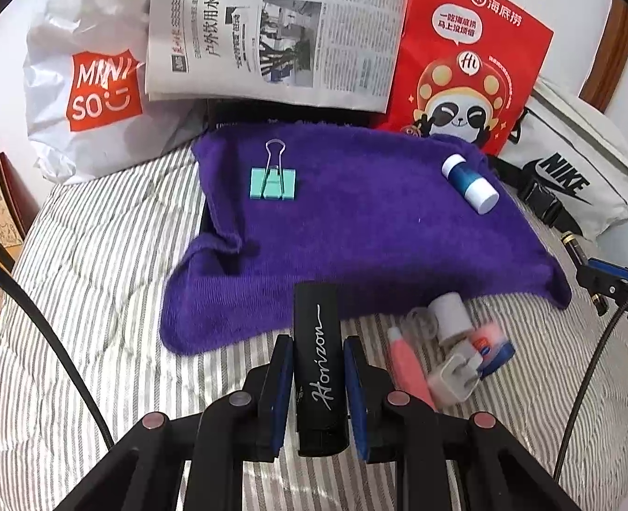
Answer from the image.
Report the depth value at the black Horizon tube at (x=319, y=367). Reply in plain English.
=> The estimated depth of the black Horizon tube at (x=319, y=367) from the camera is 10.7 cm.
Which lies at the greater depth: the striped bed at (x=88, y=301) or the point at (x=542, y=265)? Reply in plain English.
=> Looking at the striped bed at (x=88, y=301) and the point at (x=542, y=265), the one further back is the point at (x=542, y=265).
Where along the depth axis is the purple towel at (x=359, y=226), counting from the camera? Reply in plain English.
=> In this image, the depth of the purple towel at (x=359, y=226) is roughly 25.4 cm.
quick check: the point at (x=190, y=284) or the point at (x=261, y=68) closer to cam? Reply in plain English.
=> Of the point at (x=190, y=284) and the point at (x=261, y=68), nearest the camera position is the point at (x=190, y=284).
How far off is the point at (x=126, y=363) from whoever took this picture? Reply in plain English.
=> Along the camera's viewing axis, the point at (x=126, y=363) is 15.7 cm out.
